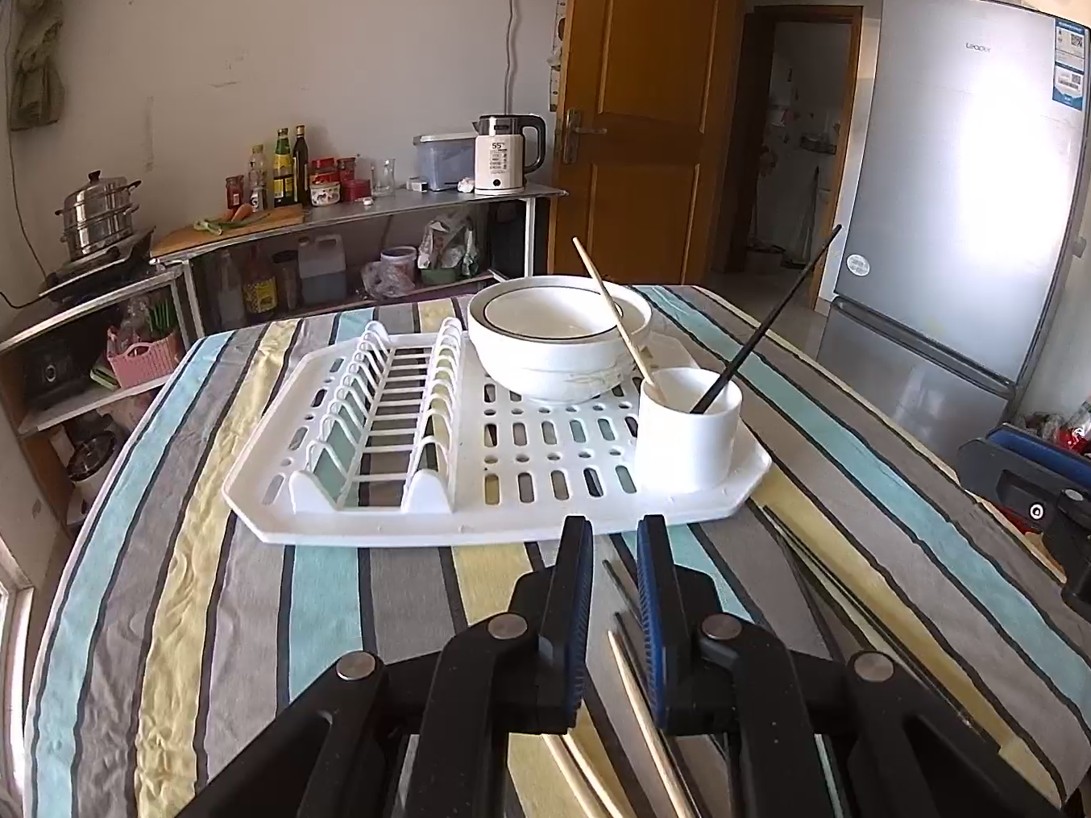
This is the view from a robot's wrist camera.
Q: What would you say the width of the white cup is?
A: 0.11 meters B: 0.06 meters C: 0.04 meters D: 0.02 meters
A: B
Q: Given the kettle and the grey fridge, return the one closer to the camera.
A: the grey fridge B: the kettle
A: A
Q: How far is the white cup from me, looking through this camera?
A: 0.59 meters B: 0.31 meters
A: B
